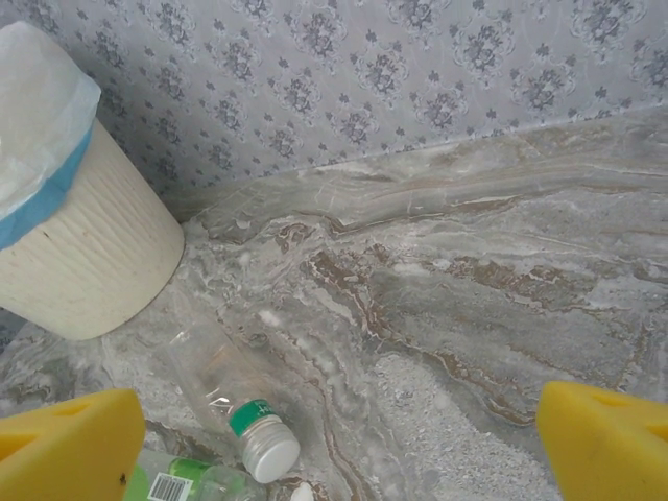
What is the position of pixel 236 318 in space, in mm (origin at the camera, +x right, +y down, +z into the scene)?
(-110, 75, 451)

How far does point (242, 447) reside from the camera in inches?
11.78

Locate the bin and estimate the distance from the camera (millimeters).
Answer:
[85, 262], 449 millimeters

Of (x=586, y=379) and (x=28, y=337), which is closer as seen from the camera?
(x=586, y=379)

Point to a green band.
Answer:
(248, 416)

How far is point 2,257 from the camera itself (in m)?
0.401

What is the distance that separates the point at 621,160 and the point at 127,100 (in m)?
0.640

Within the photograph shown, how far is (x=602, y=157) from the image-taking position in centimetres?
41.1

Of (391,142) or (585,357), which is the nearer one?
(585,357)

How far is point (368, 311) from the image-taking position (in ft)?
1.288

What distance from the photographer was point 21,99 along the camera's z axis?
35.8 cm

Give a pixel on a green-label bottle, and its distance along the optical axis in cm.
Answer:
[179, 483], 28.3 cm

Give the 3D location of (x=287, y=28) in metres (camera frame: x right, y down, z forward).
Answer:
(-0.056, -0.259, 0.472)

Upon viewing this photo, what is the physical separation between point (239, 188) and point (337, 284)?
287mm

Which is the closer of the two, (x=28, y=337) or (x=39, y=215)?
(x=39, y=215)

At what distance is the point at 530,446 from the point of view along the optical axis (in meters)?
0.272

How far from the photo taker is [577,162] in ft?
1.370

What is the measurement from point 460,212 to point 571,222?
0.104 metres

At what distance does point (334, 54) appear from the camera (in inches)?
19.06

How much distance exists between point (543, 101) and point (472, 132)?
86 millimetres
